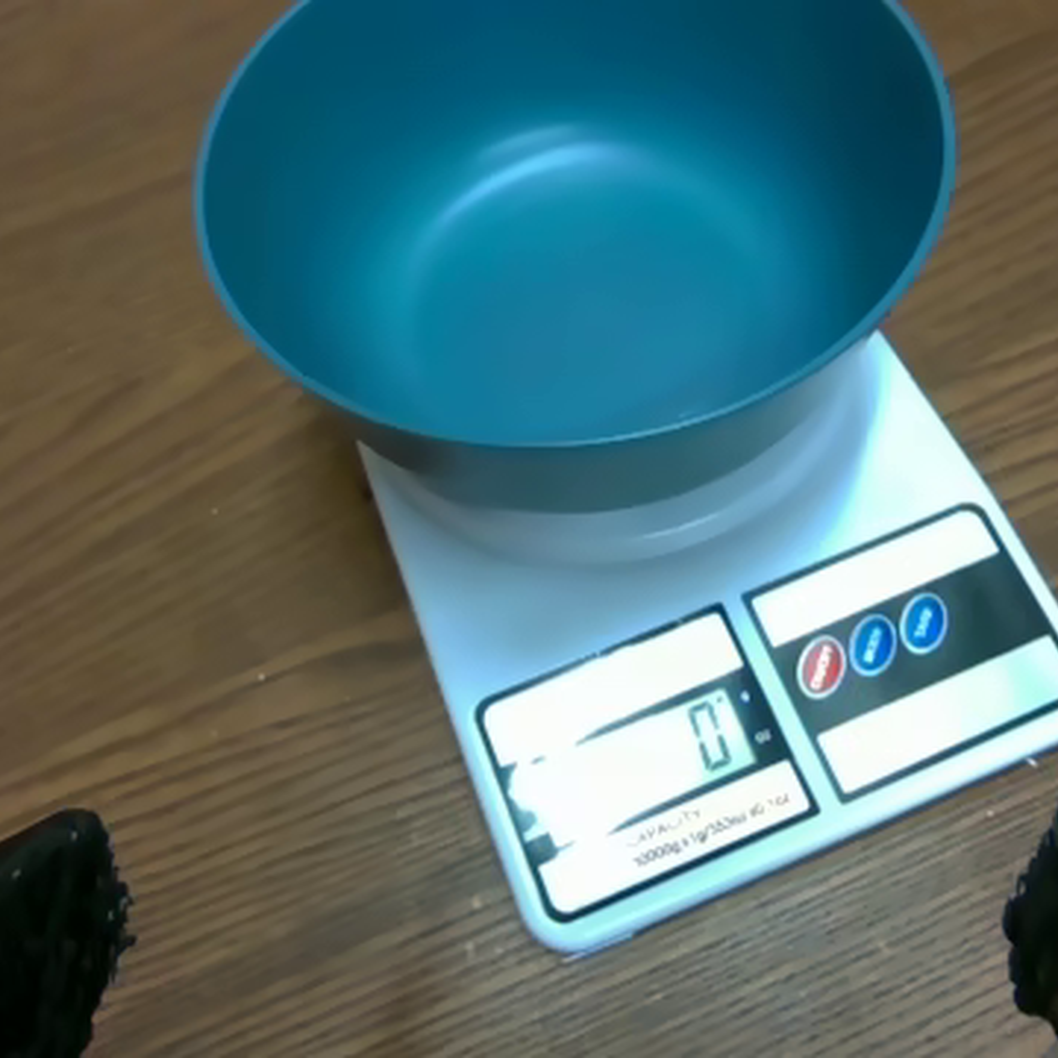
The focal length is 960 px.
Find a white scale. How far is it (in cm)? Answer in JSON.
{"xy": [750, 659], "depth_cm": 23.7}
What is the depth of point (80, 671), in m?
0.271
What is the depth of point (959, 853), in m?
0.230
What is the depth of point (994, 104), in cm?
34.3
